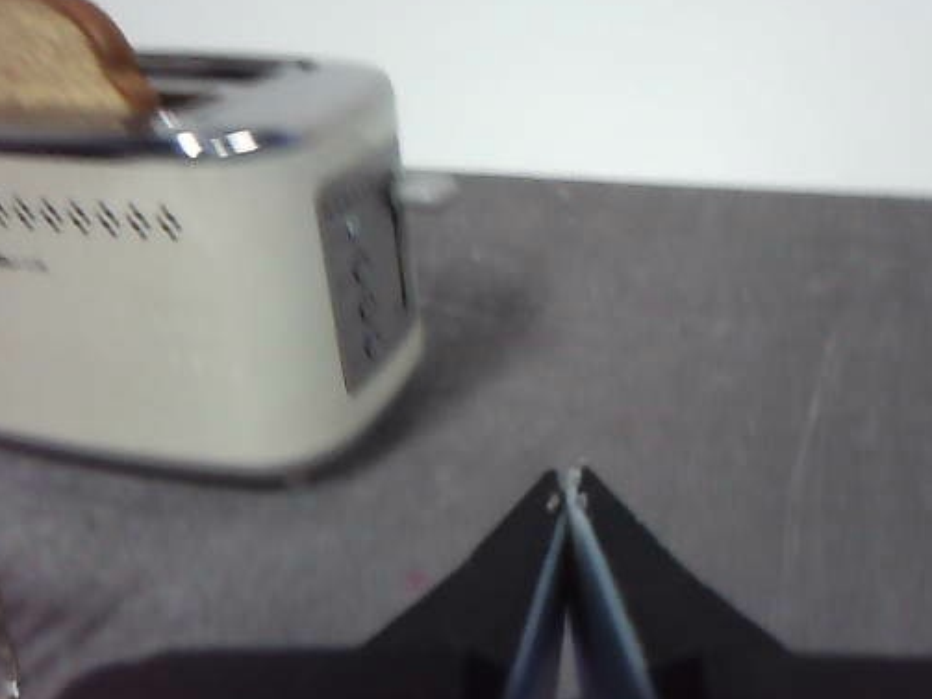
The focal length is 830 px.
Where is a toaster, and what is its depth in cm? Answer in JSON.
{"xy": [165, 269], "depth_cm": 34.0}
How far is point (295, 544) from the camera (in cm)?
37.6
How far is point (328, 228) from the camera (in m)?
0.364
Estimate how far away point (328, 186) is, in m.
0.359
